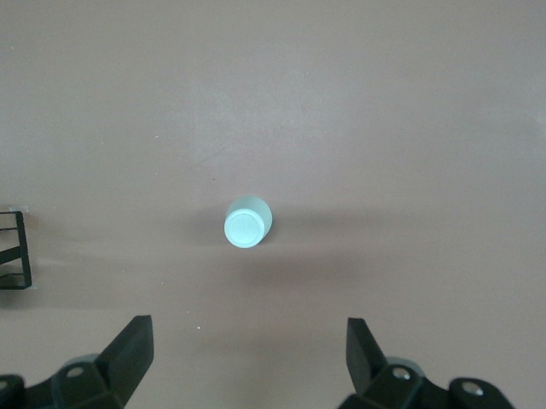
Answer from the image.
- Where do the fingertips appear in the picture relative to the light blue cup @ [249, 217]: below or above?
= below
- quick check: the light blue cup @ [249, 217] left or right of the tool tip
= left
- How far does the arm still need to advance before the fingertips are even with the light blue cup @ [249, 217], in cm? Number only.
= 29.6
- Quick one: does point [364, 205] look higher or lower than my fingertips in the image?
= higher
